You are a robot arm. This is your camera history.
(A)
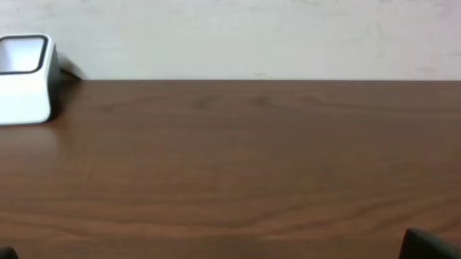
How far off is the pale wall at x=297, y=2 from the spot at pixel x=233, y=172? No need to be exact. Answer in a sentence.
It comes to 30 cm.

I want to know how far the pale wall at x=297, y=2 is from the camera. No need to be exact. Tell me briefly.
Somewhere near 56 cm.

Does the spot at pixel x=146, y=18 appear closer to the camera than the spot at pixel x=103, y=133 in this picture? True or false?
false

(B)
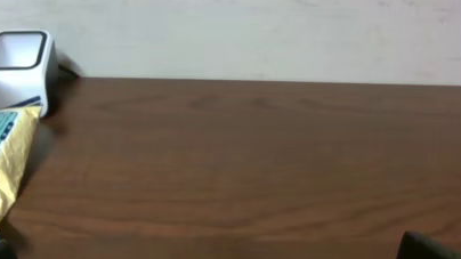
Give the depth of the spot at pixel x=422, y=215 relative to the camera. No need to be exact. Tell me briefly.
Maybe 36 cm.

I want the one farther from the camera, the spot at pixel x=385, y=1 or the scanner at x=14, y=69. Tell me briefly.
Farther: the spot at pixel x=385, y=1

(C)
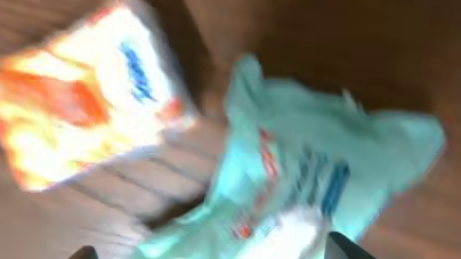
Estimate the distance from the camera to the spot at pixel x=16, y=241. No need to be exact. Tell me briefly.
Around 17 cm.

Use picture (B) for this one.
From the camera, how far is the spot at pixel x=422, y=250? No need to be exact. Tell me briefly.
9 cm or so.

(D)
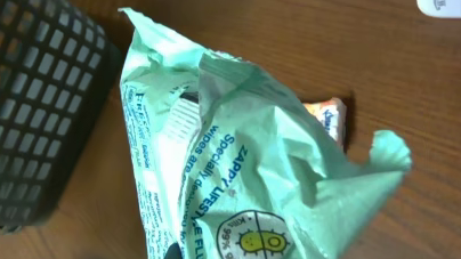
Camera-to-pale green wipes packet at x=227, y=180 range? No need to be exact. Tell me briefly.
Estimated at 8 cm.

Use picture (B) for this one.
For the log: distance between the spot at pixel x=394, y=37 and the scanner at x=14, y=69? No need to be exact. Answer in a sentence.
I'd say 55 cm.

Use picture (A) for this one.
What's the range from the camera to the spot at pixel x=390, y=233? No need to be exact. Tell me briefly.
About 34 cm.

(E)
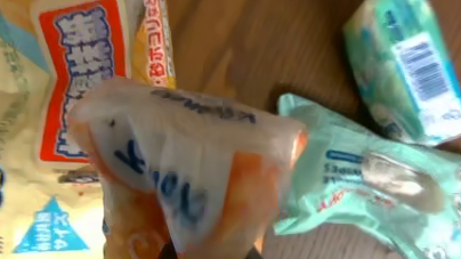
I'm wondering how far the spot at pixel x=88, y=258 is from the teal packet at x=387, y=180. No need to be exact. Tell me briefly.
Somewhere around 15 cm.

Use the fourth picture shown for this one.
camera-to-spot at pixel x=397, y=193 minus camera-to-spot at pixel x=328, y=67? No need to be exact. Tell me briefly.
Estimated -7 cm.

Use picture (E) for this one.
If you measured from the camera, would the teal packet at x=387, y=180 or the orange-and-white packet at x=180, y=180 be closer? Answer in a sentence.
That would be the orange-and-white packet.

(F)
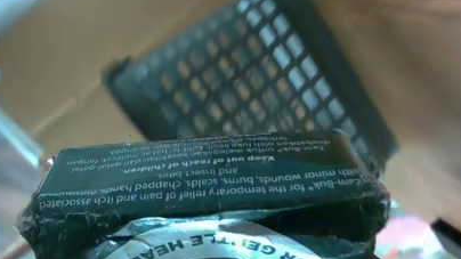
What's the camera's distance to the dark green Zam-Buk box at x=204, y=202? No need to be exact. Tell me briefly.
Approximately 6 cm.

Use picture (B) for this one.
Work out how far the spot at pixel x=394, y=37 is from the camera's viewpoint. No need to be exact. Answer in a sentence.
The depth is 60 cm.

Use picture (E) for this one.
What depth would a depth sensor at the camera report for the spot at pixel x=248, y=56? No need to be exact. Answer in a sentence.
Its depth is about 22 cm.

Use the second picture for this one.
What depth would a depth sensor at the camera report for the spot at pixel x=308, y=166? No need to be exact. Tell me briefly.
Maybe 42 cm.

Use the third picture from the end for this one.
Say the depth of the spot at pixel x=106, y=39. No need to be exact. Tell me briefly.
Close to 55 cm.

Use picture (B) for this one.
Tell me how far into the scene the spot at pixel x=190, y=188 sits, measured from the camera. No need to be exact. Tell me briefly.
Estimated at 37 cm.

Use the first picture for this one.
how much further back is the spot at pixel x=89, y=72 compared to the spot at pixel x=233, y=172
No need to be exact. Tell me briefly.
Approximately 19 cm.

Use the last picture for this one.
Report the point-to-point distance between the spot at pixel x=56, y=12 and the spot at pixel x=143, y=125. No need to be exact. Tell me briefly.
Somewhere around 55 cm.

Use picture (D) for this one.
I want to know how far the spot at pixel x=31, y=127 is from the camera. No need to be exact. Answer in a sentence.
The camera is 48 cm from the spot at pixel x=31, y=127.

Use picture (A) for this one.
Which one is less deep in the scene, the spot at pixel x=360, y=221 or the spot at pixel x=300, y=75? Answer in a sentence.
The closer one is the spot at pixel x=360, y=221.

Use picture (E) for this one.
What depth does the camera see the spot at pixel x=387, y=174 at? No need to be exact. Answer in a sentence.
The camera is 19 cm from the spot at pixel x=387, y=174.

